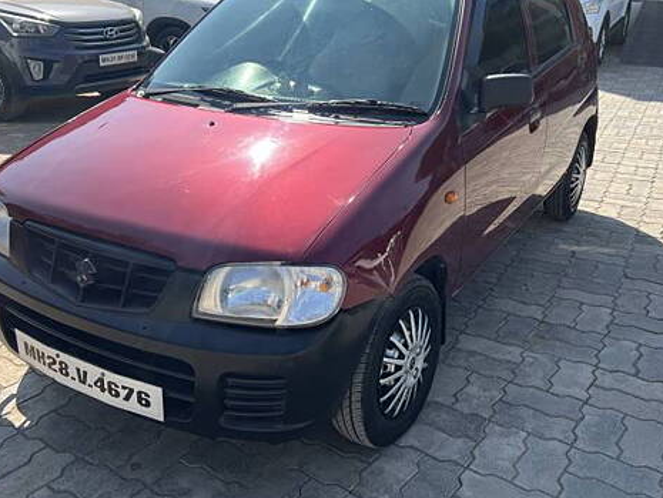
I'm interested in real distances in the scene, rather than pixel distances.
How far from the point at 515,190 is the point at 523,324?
0.70 m

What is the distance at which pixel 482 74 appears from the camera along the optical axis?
3.01 m

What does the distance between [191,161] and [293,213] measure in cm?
50

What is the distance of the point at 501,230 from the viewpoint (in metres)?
3.47

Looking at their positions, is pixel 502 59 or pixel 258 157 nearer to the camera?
pixel 258 157

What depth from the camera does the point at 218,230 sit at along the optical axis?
2114 mm

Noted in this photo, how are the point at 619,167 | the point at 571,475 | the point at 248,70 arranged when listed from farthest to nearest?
the point at 619,167 > the point at 248,70 > the point at 571,475

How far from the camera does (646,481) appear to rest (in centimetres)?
254

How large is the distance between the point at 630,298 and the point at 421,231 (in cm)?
197

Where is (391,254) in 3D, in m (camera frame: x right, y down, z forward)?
(0.20, 0.02, 2.32)

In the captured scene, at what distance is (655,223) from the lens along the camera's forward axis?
4955 mm

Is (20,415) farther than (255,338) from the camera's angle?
Yes

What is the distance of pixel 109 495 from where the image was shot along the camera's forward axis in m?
2.44

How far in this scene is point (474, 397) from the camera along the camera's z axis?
299 cm

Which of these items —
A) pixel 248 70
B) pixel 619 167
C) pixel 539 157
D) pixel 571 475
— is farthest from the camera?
pixel 619 167

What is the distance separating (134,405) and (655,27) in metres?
15.5

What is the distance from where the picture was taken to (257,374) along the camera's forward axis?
2078 mm

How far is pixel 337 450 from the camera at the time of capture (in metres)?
2.67

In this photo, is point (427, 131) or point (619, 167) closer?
point (427, 131)

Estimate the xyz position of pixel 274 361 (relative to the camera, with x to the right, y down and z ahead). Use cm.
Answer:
(-17, 34, 206)

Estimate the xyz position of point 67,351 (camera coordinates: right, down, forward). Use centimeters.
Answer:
(-89, 35, 232)

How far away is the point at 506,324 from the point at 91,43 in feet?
17.8

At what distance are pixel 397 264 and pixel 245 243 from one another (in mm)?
560
